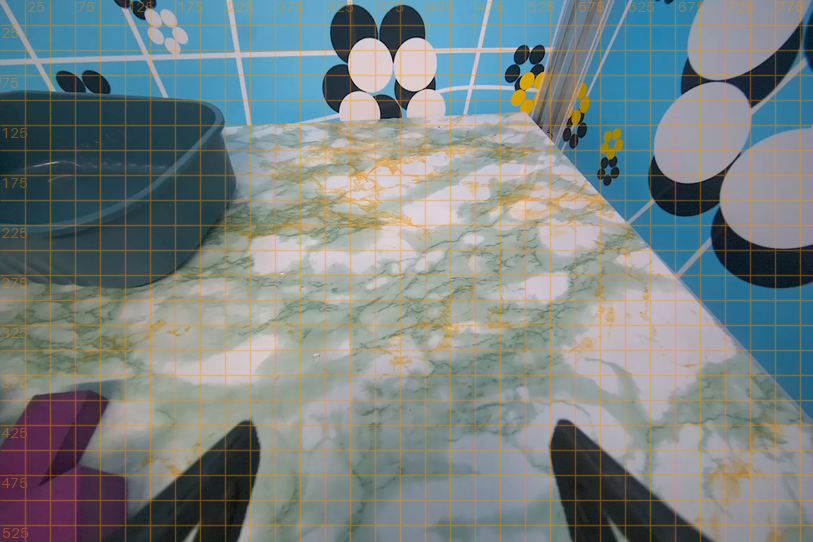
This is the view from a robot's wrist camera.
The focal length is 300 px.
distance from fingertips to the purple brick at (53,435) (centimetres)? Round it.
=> 17 centimetres
